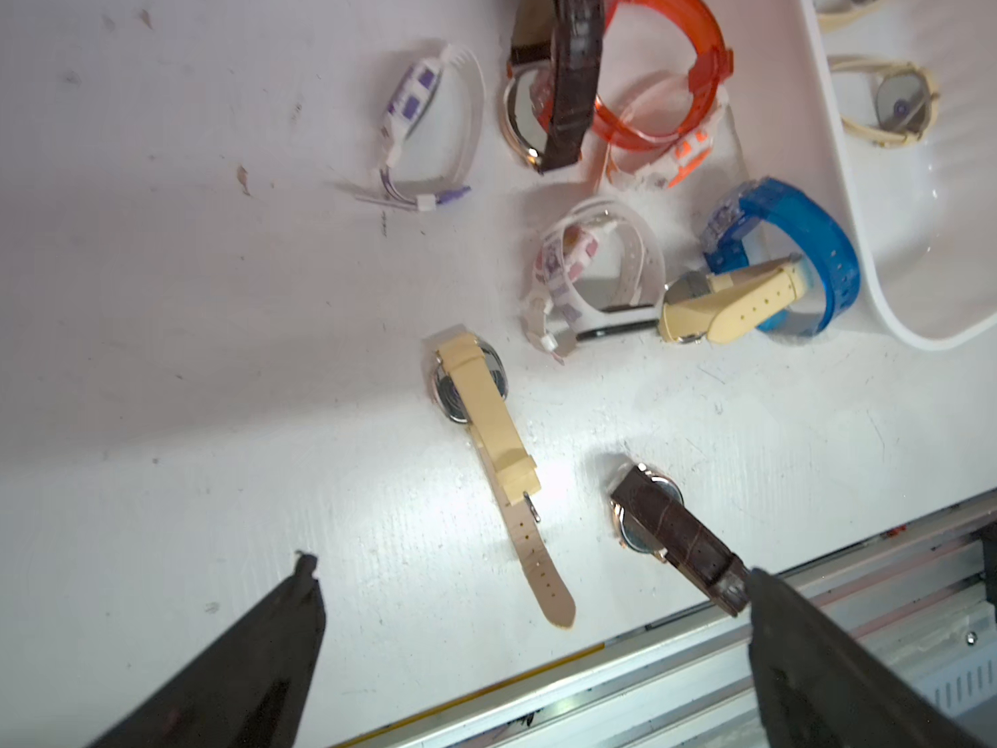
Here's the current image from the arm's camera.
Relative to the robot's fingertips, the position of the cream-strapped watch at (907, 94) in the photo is higher.
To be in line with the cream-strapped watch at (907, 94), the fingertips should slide 8.9 inches right.
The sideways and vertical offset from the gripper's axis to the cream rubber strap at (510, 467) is 0.3 inches left and 1.2 inches down.
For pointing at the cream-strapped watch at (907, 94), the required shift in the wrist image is up.
